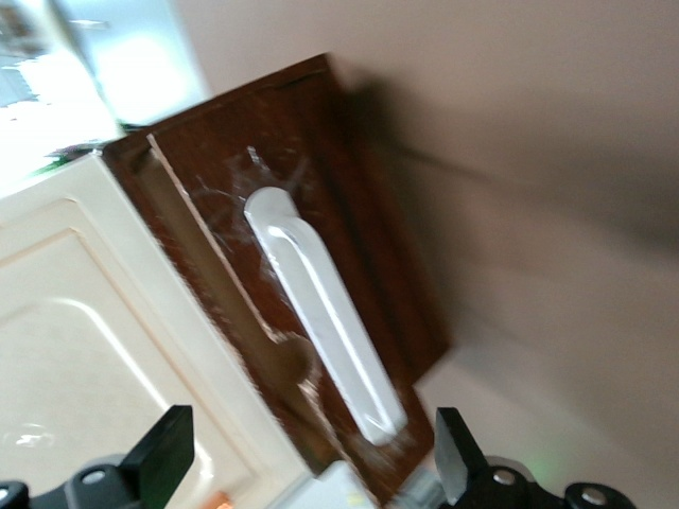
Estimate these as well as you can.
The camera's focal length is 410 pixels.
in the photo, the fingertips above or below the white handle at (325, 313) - below
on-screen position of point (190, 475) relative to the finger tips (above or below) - below
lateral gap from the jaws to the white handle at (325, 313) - 0.1 cm to the right
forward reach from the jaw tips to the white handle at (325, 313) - 12.0 cm
